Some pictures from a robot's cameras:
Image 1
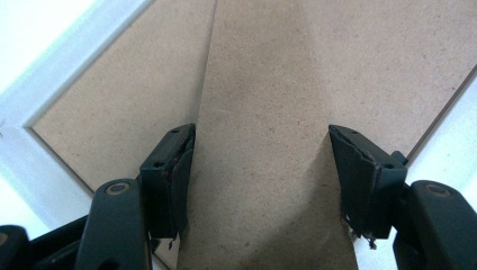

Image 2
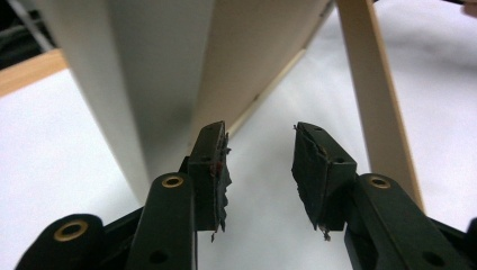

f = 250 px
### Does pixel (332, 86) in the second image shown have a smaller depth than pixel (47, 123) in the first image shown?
no

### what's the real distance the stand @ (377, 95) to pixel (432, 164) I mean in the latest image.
~4.5in

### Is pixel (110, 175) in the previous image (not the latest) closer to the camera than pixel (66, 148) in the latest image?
yes

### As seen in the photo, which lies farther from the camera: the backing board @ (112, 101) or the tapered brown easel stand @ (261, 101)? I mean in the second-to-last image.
the backing board

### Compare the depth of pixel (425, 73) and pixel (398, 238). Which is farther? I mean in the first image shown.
pixel (425, 73)

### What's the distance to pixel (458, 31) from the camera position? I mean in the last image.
~13.0in

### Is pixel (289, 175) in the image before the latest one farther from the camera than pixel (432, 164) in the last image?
no

